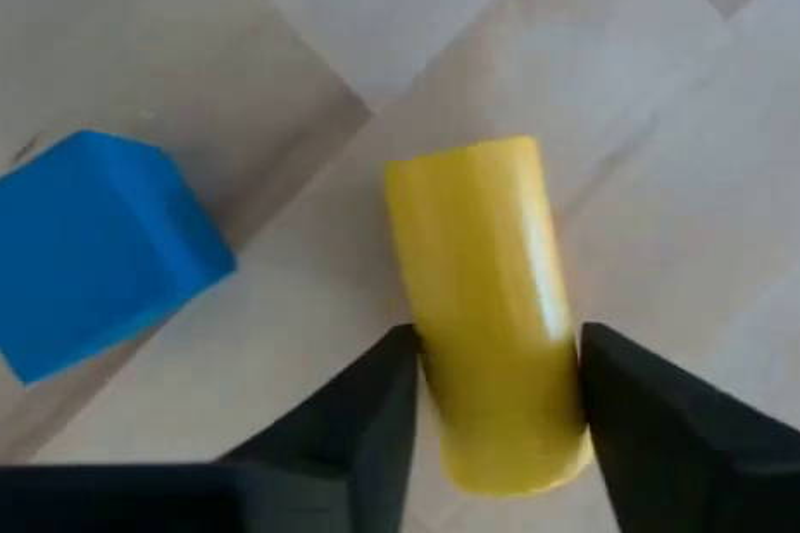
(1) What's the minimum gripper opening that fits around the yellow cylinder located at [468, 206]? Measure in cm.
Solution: Something like 2.7 centimeters.
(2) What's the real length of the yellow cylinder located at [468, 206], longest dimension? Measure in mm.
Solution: About 61 millimeters.
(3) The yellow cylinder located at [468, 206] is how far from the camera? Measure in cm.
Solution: The yellow cylinder located at [468, 206] sits about 9.6 centimeters away.
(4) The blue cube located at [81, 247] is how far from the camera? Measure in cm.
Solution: Depth: 8.5 centimeters.
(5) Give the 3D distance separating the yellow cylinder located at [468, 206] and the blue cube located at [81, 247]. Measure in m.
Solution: Close to 0.061 meters.
